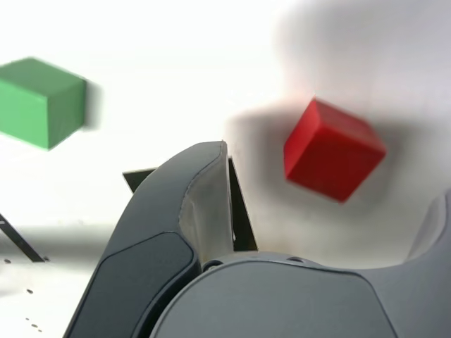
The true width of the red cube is 5.3 cm.
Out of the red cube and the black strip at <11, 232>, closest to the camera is the red cube.
